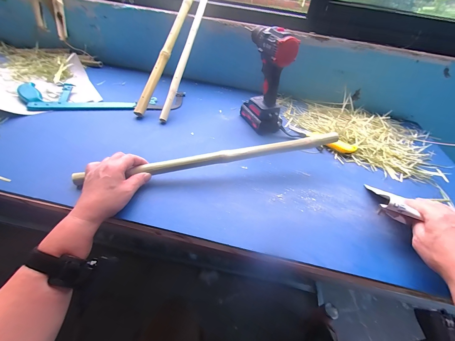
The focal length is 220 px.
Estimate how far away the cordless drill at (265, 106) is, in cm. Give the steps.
Opposite edges: (277, 26), (261, 134)
Physical size ~ 27.6 cm
Size in the image = sqrt((277 - 261)**2 + (134 - 26)**2) = 109 px
Depth = focal length * physical size / size in the image = 220 * 27.6 / 109 = 55.7 cm
